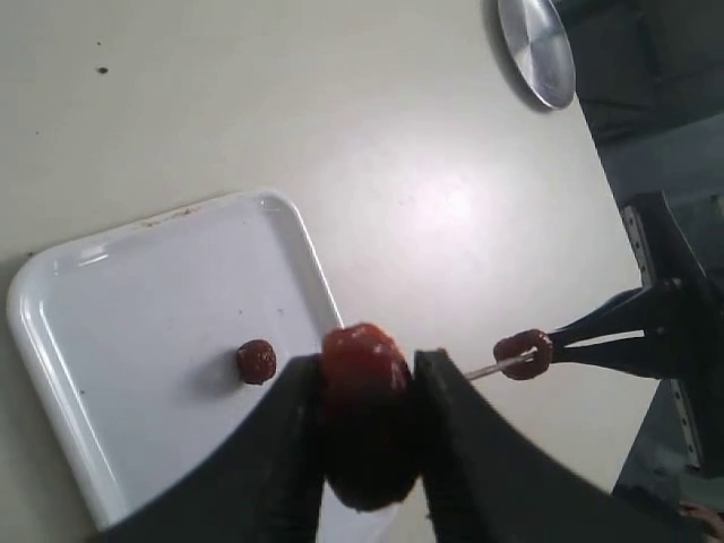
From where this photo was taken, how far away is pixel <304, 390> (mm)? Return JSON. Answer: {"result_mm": 99}
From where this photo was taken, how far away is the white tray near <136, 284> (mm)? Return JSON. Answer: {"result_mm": 321}
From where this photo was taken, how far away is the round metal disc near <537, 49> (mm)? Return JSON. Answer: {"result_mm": 796}
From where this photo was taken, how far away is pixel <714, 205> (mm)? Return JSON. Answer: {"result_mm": 1806}
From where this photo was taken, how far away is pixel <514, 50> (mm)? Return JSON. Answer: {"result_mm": 734}
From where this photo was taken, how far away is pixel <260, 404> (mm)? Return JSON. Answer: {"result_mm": 94}
